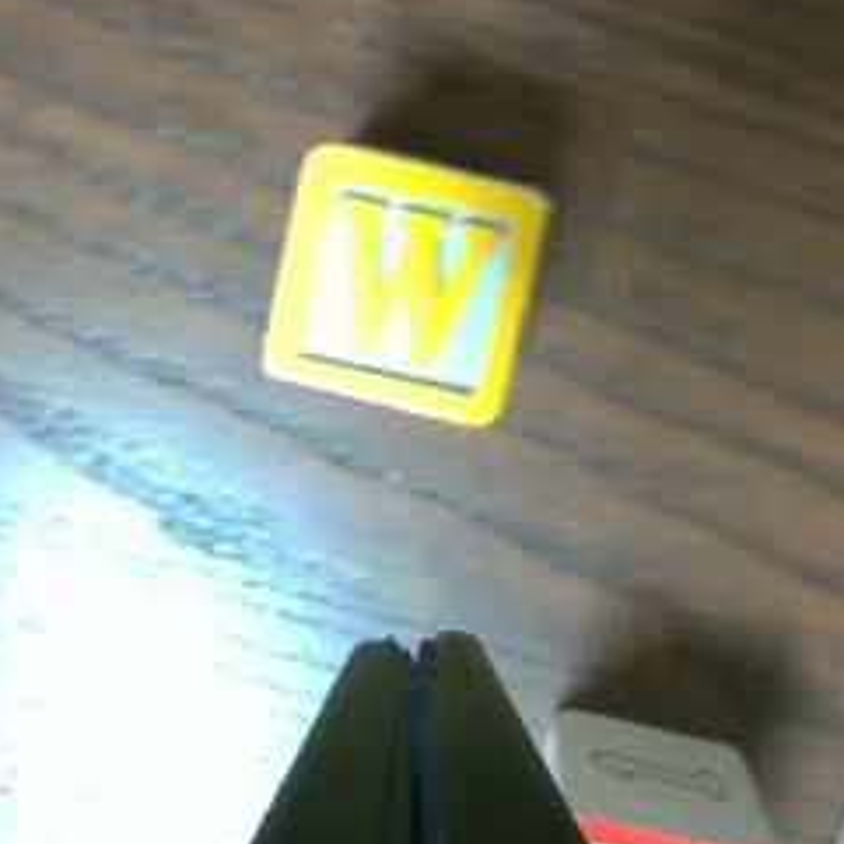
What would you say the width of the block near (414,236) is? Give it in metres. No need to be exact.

It measures about 0.03 m.

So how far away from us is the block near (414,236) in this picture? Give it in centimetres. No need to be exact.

Around 14 cm.

